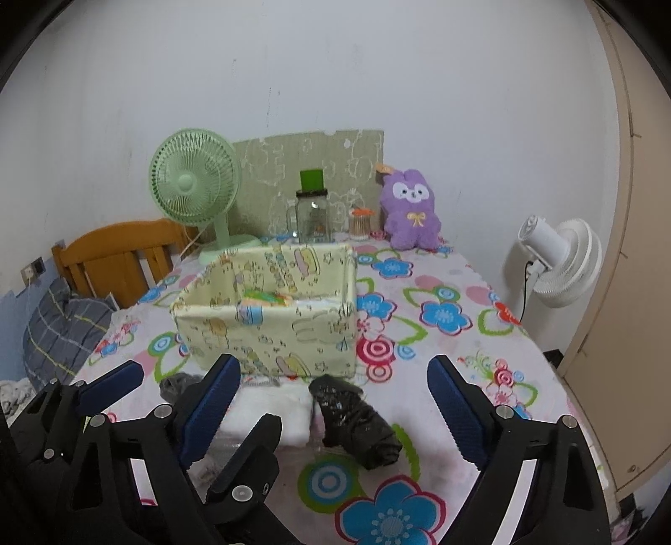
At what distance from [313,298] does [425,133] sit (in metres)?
0.537

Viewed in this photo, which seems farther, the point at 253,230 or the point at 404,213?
the point at 253,230

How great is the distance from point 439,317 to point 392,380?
140 millimetres

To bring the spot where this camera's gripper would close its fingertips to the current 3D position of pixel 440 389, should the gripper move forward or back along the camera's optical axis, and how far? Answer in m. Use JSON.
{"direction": "back", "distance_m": 0.032}

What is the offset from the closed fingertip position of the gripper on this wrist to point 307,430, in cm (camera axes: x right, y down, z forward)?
(-2.2, 7.4, 4.8)

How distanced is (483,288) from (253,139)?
0.648 metres

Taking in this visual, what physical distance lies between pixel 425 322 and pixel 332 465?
0.231 meters

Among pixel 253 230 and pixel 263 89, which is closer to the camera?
pixel 263 89

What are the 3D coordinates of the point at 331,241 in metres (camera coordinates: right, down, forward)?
(-0.004, -0.108, 0.601)

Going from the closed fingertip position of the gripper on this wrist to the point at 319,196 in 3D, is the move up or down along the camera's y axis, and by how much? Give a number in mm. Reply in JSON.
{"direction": "up", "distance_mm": 232}

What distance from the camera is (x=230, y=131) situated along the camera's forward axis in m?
0.569

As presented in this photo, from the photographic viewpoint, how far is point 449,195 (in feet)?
2.127

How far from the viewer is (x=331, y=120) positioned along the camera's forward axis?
1.841ft

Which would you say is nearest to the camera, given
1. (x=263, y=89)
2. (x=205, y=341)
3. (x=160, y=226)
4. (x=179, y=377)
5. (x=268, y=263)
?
(x=179, y=377)

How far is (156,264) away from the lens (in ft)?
2.391

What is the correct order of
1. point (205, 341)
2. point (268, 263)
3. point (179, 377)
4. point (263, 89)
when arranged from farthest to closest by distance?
point (263, 89), point (268, 263), point (205, 341), point (179, 377)

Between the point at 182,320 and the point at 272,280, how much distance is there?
0.161m

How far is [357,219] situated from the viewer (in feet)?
1.985

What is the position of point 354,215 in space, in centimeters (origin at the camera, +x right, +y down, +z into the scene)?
(4.8, -16.8, 58.6)

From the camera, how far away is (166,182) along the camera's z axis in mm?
422

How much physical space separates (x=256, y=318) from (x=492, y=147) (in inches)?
30.00

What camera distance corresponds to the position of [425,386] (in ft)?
0.824

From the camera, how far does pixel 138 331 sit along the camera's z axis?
0.352 meters

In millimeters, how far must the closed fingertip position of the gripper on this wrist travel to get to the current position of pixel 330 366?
136

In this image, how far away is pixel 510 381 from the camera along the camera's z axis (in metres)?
0.234

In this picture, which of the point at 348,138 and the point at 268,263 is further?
the point at 348,138

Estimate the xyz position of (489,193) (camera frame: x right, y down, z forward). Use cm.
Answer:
(46.4, -28.0, 63.3)
